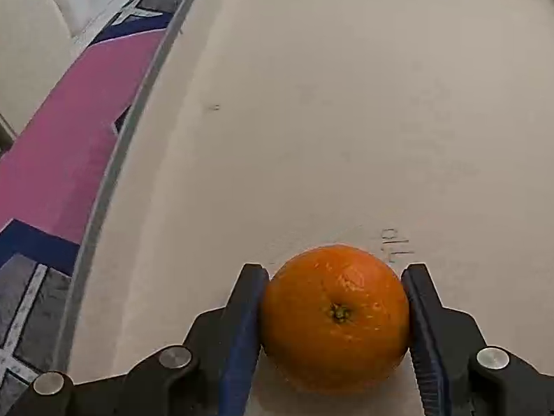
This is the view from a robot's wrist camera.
Q1. Does a 2 cm opening suffice to grasp the orange at (336, 307) across its width? Yes or no?
A1. No.

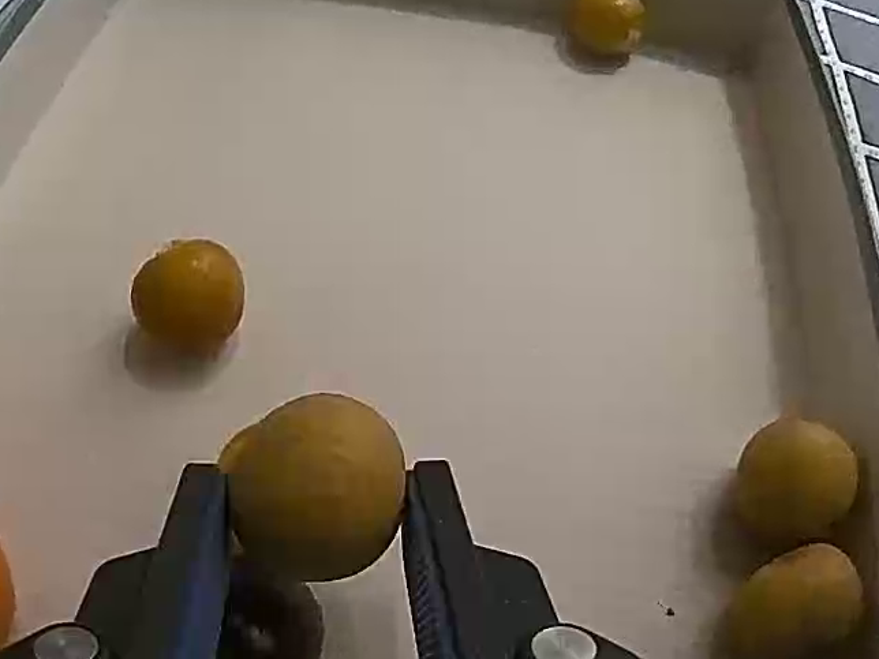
Q2. Does a 4.2 cm opening suffice to grasp the yellow-green round fruit at (320, 474) across its width? Yes or no?
A2. Yes.

